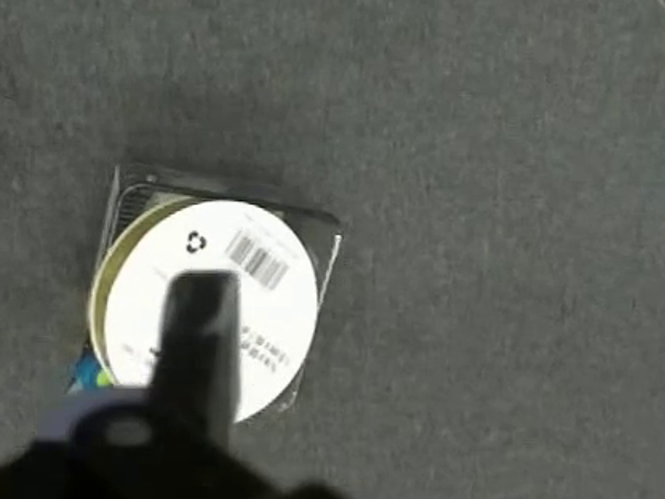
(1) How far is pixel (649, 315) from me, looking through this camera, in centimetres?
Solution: approx. 68.7 centimetres
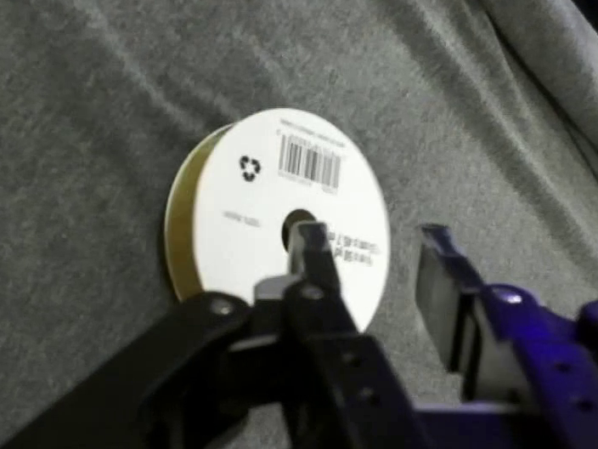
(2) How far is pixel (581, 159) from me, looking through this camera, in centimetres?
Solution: approx. 42.2 centimetres
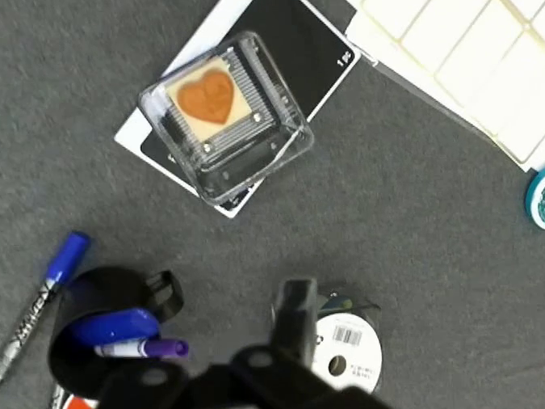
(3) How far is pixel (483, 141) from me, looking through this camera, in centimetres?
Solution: approx. 61.9 centimetres
